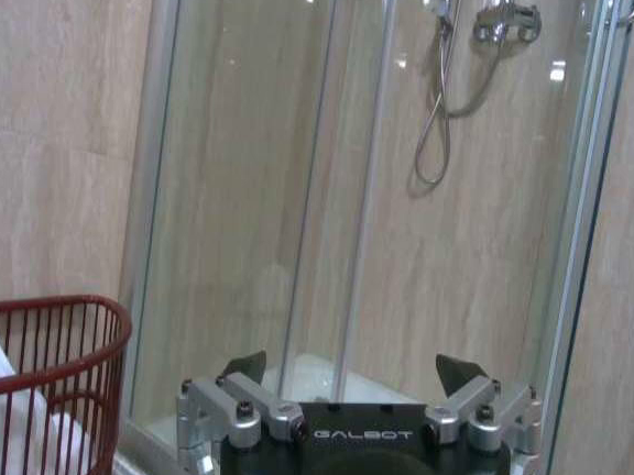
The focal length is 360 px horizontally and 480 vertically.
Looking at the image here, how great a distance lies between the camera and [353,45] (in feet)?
2.01

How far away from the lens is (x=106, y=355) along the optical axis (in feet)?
1.70

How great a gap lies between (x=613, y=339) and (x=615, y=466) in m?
0.29

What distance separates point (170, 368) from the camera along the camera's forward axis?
767mm

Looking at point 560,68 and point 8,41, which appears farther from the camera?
point 560,68

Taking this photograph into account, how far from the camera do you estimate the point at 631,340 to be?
1037 mm

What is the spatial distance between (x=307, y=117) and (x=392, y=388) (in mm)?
967

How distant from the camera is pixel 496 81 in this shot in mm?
1240

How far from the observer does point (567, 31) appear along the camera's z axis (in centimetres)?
111.8

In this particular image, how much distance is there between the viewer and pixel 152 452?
74.9 centimetres

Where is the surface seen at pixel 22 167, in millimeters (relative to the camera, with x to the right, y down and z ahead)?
(-468, -83, 596)

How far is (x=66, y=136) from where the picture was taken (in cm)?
64.2

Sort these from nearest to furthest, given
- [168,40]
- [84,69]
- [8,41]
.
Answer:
[8,41] → [84,69] → [168,40]

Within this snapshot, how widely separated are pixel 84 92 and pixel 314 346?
52.5cm

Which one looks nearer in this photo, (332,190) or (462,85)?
(332,190)

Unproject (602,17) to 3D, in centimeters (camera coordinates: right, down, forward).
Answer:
(65.4, -37.9, 79.6)

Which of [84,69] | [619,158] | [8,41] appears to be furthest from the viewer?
[619,158]

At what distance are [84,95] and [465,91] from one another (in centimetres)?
115.6

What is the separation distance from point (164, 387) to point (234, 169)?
382 millimetres

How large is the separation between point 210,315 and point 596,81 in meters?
0.92

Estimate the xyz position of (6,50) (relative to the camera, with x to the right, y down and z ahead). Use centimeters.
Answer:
(-46.1, -20.9, 56.2)

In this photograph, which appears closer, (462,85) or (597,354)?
(597,354)

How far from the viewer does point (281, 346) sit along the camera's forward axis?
0.64 m
